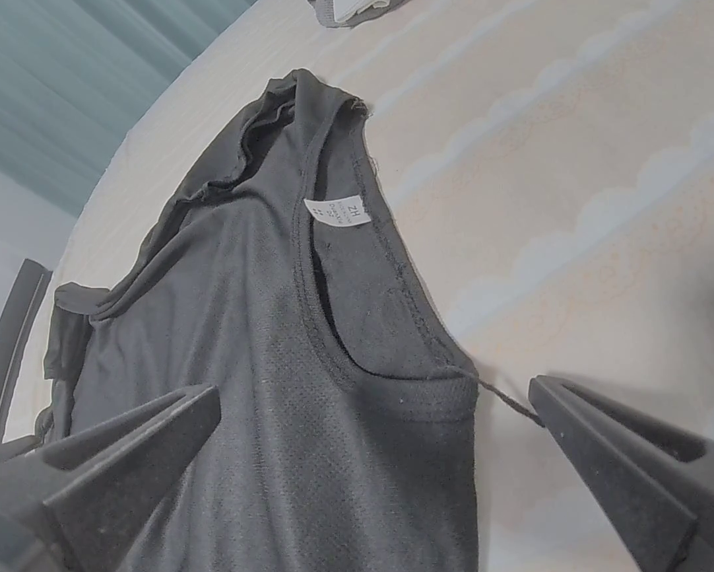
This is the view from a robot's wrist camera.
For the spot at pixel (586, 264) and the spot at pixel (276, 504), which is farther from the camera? the spot at pixel (276, 504)
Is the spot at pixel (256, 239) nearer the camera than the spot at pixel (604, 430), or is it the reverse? the spot at pixel (604, 430)
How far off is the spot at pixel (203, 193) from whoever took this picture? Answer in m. 0.270 m
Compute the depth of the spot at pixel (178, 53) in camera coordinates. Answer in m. 1.285 m
